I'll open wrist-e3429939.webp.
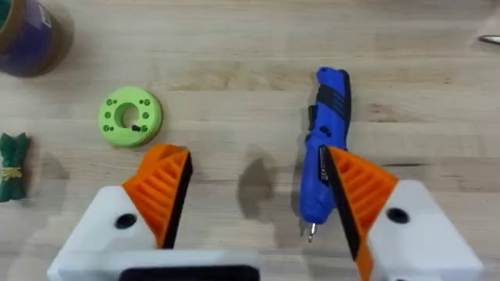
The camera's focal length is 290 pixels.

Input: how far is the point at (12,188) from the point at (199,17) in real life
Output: 37.1 centimeters
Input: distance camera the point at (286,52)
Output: 42.3 centimeters
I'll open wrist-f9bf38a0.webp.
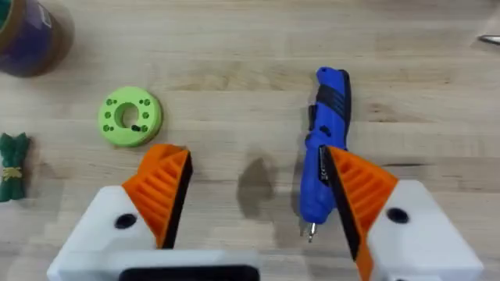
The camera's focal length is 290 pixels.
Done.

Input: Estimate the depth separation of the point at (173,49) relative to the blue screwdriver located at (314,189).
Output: 9.4 centimeters
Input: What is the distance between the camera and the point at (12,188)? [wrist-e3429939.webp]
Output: 40.8 centimeters
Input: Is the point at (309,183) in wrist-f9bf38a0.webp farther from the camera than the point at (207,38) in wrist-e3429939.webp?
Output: no
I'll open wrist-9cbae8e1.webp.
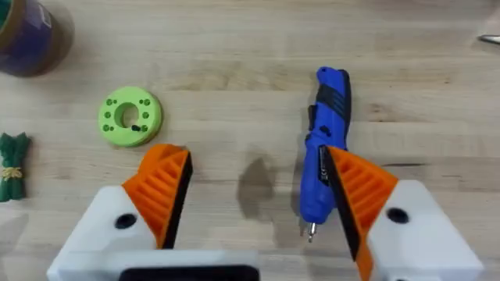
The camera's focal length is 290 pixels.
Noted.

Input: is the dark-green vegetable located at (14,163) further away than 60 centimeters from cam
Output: no
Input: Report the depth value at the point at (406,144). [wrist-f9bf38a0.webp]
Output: 38.8 centimeters
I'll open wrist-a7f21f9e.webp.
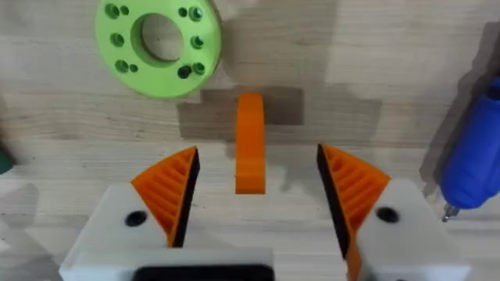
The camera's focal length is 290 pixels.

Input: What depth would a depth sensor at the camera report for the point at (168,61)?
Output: 22.8 centimeters
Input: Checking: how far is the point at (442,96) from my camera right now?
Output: 24.9 centimeters
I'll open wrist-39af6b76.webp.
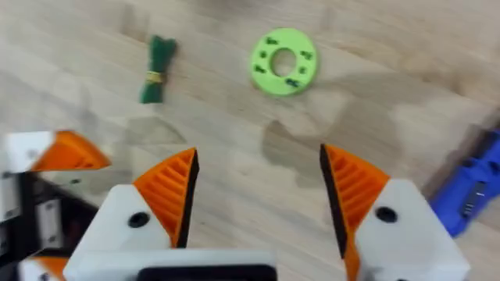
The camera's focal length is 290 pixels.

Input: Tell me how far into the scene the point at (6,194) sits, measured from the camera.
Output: 28.3 centimeters
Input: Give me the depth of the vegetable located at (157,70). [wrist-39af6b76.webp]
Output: 42.0 centimeters
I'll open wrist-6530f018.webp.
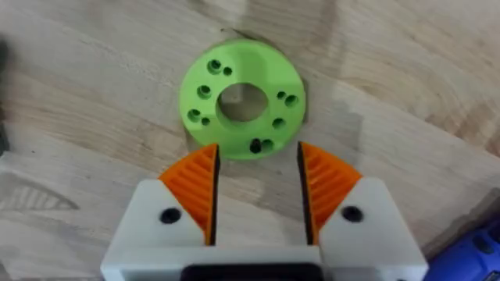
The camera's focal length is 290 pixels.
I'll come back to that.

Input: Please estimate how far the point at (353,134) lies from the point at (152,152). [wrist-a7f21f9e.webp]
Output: 19.0 centimeters
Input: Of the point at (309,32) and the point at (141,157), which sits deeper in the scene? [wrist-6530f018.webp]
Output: the point at (141,157)
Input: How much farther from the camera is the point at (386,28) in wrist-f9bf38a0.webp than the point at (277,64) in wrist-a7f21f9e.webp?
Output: 18.0 centimeters
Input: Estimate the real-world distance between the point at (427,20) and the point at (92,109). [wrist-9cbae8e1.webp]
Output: 51.3 centimeters
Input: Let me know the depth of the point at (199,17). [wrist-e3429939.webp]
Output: 44.5 centimeters
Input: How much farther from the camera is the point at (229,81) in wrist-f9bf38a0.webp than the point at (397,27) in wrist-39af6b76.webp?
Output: 6.4 centimeters
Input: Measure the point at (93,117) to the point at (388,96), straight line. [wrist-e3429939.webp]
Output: 43.5 centimeters
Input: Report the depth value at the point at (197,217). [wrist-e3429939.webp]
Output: 39.8 centimeters
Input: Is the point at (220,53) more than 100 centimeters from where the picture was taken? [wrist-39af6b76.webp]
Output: no
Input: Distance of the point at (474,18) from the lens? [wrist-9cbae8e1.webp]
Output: 40.5 centimeters
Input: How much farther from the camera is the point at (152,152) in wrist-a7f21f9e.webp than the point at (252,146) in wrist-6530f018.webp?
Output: 5.5 centimeters
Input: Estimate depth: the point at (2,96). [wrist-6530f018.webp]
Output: 21.3 centimeters
